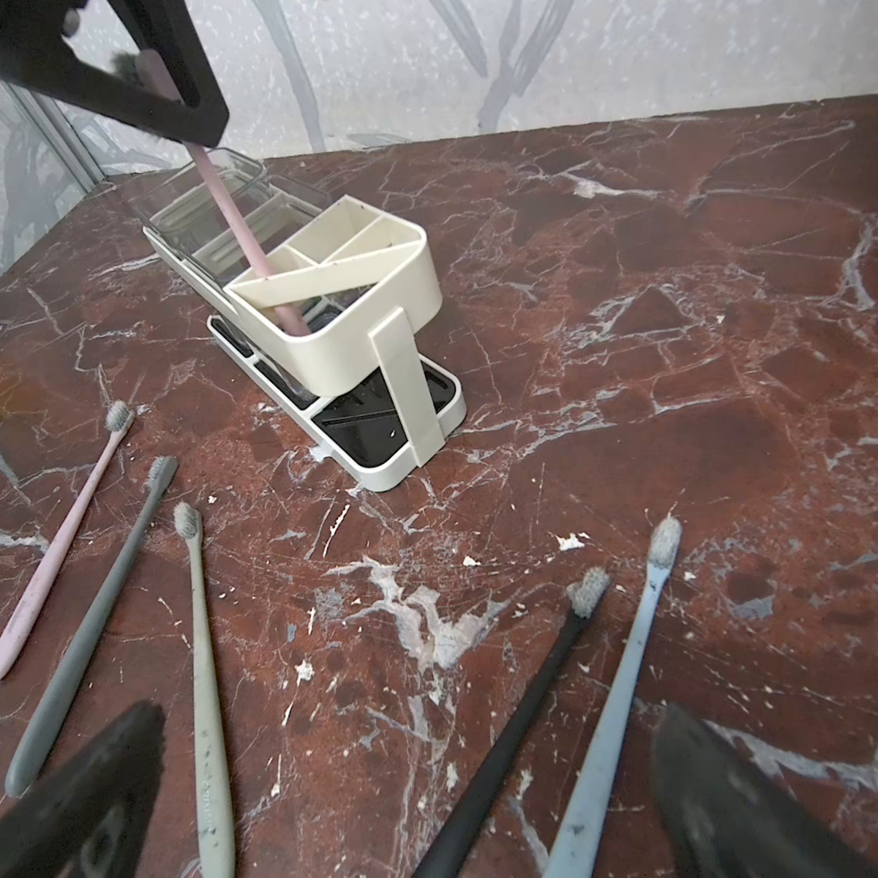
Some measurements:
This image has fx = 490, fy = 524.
Along the gripper's own up/down axis, how far is the toothbrush holder at x=400, y=282 from the gripper's pointing line, in cm?
Just 4.9 cm up.
Along the gripper's own up/down axis, how far is the pink toothbrush at x=241, y=227 from the gripper's pointing line, in cm?
Just 6.9 cm up.
left or right for the black toothbrush at x=513, y=723
From what I can see, right.
In this image, is the pale blue toothbrush at x=621, y=683 less than 10 cm from the tips of the fingers? Answer yes or no.
No.
What's the distance from my viewpoint to the toothbrush holder at x=400, y=282, in cm?
Approximately 21.7 cm.
How far should I advance the hand so its fingertips are level with the black toothbrush at x=513, y=723, in cm?
Looks like 7.2 cm.
